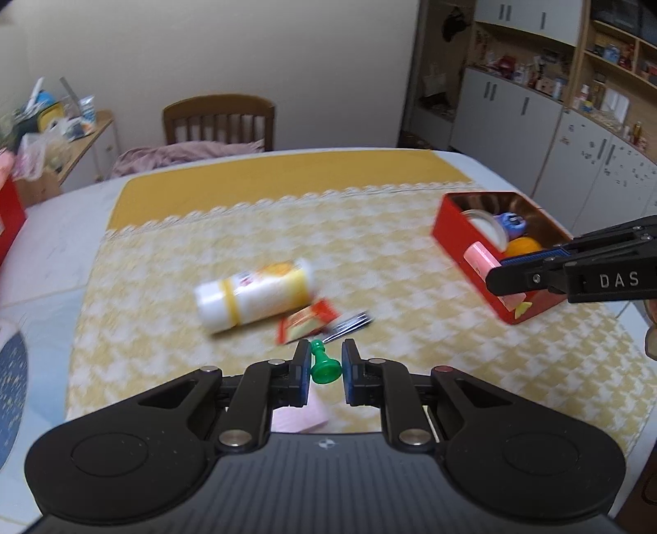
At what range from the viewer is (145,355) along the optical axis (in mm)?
244

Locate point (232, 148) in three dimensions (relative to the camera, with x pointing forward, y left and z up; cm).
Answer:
(90.6, 30.2, 40.8)

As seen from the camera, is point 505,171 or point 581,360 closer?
point 581,360

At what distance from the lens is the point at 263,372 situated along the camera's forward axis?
0.314 ft

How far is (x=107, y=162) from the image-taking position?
78.0cm

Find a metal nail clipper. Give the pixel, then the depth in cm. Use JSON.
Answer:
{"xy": [349, 325], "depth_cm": 28.7}

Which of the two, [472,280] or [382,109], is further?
[382,109]

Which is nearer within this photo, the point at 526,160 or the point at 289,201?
the point at 289,201

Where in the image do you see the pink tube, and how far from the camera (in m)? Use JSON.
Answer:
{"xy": [481, 257], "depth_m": 0.187}

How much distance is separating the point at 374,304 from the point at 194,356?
185 millimetres

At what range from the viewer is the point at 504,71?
1.89 metres

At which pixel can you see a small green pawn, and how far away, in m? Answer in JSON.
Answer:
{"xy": [323, 366], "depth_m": 0.131}

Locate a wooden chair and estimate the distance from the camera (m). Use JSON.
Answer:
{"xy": [218, 121], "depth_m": 1.015}

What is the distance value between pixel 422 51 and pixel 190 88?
2.61m

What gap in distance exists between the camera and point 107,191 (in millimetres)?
459

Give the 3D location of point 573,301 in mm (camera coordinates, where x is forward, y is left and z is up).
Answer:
(111, -118, -13)

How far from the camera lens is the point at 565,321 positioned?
0.31 metres

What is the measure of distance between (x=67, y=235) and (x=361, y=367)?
51.0cm

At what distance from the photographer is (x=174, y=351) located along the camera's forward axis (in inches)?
9.94

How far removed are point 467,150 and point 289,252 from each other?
2593 millimetres

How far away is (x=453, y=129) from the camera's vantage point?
2415mm
